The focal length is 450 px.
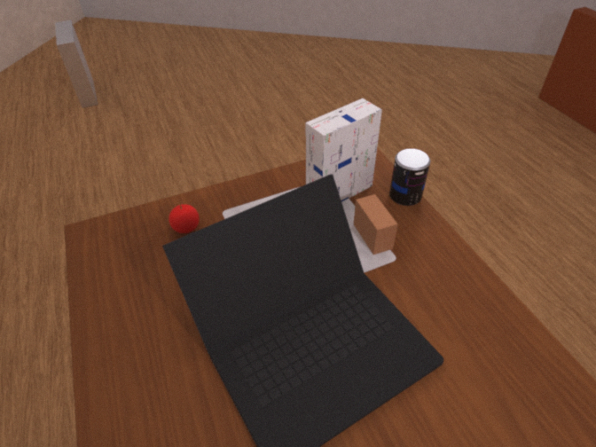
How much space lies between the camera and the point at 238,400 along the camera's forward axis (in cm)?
70.1

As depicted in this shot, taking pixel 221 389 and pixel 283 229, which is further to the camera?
pixel 283 229

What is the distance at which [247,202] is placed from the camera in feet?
3.420

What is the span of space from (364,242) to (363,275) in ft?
0.321

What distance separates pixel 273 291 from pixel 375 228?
237 millimetres

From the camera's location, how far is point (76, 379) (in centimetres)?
74.1

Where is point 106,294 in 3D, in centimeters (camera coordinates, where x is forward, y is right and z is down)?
(86.4, -37.3, 13.8)

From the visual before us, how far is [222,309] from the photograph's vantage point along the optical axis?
76.0 centimetres

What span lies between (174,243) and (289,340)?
257 mm

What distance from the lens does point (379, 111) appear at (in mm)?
926

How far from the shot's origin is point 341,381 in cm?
72.1

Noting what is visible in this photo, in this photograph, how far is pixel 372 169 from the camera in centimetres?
103.7

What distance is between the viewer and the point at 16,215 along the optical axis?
7.674ft

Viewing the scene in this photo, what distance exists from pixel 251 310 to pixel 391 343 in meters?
0.247

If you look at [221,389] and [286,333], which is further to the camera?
[286,333]

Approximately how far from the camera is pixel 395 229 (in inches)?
35.00

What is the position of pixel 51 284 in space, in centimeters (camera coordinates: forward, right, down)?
(201.1, -112.1, 27.7)

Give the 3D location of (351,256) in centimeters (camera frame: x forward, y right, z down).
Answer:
(86.2, 10.3, 6.4)

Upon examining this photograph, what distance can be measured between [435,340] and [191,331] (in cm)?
43.2

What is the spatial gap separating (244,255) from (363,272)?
0.813 ft
